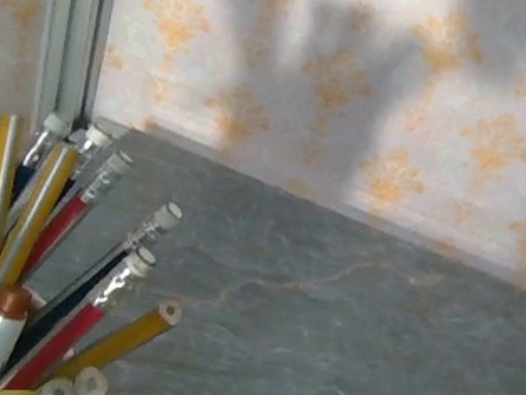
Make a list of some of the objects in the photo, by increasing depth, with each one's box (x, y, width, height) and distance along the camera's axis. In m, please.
- pencil: [55, 299, 126, 78]; 0.171 m
- pencil: [12, 202, 169, 159]; 0.204 m
- pencil: [20, 151, 113, 130]; 0.210 m
- pencil: [72, 124, 42, 58]; 0.211 m

